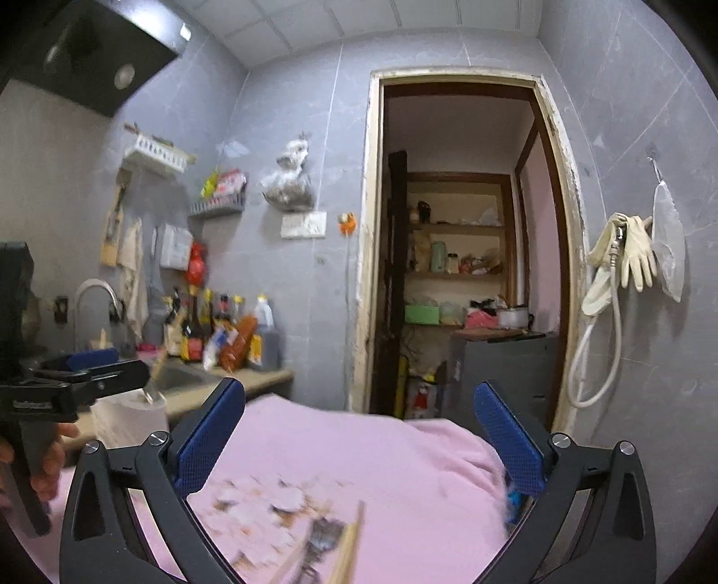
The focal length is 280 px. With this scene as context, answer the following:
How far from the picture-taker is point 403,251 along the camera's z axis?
1808 millimetres

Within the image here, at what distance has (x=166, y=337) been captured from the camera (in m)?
0.84

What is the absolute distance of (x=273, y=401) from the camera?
0.58m

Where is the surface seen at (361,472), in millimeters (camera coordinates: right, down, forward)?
(7, 245, 339)

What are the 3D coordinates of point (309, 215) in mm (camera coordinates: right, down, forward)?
(-163, -294, 925)

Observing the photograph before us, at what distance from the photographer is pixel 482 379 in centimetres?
106.2

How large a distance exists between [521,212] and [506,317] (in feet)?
2.96

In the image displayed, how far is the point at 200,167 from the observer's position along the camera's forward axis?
3.341 ft

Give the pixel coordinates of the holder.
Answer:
(130,415)

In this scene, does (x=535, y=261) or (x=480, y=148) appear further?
(x=480, y=148)

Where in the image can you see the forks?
(321, 539)

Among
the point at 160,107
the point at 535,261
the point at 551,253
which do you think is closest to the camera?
the point at 160,107

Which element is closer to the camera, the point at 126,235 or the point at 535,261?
the point at 126,235

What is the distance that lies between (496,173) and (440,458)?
2.21 meters

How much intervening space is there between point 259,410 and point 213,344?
1.368 feet

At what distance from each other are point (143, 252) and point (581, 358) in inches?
61.22

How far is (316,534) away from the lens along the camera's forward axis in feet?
0.67

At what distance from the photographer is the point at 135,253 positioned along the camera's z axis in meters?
0.73

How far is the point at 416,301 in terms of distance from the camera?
2128 millimetres
